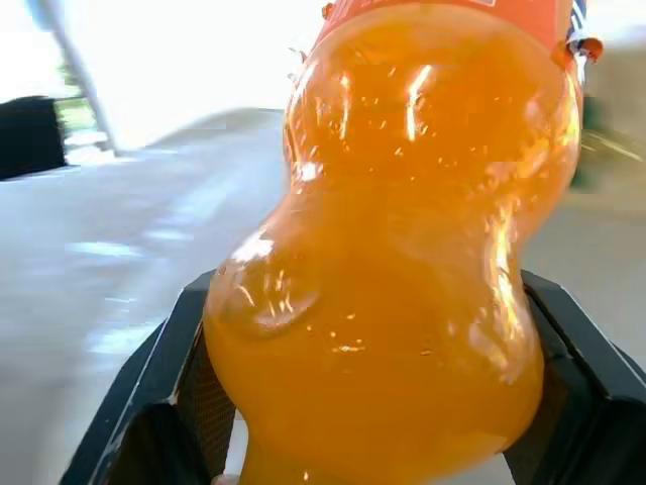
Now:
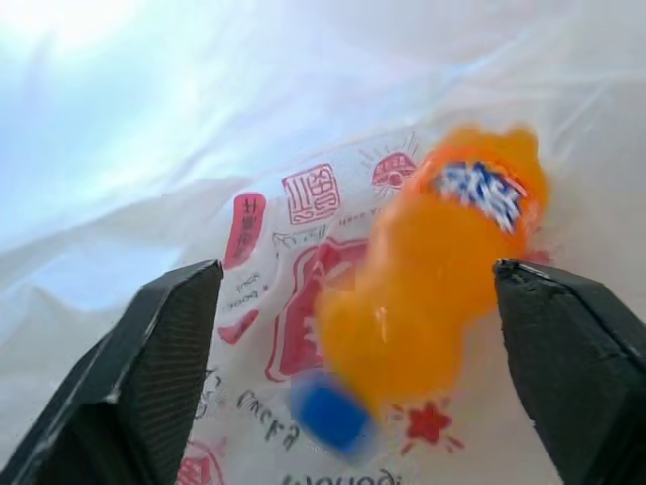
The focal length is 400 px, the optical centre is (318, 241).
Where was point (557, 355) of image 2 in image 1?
on the gripper
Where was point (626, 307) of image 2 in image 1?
on the gripper
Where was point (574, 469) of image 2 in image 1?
on the gripper
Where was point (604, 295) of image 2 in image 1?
on the gripper
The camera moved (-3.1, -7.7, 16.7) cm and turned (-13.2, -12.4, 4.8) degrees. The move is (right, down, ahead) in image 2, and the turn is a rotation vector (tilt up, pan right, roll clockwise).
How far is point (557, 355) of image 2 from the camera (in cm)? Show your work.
Match in image 1: it moves with the camera, so can't triangulate
Estimated depth ≈ 7.3 cm
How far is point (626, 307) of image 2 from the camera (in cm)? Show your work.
Match in image 1: it moves with the camera, so can't triangulate
Estimated depth ≈ 7.0 cm
